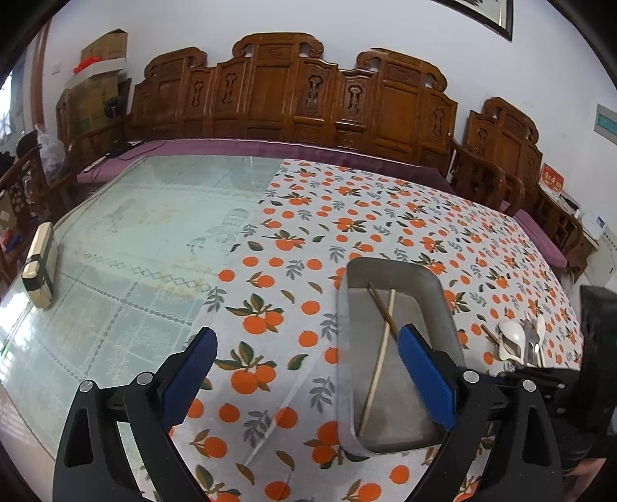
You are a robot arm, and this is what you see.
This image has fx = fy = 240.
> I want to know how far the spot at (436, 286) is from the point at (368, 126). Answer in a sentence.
The point at (368, 126) lies at a distance from the spot at (436, 286) of about 44.5 inches.
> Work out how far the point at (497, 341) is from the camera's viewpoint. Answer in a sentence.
Along the camera's viewing axis, the point at (497, 341) is 10.0 inches out.
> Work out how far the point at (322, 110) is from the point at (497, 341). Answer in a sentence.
The point at (322, 110) and the point at (497, 341) sit about 49.3 inches from each other.
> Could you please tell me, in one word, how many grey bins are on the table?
One
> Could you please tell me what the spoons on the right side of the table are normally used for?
Eating or serving food
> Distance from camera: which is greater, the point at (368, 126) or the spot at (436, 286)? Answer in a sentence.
Comparing the spot at (436, 286) and the point at (368, 126), the more distant object is the point at (368, 126).
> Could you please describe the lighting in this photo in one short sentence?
The room is brightly lit, with light coming in from the left.
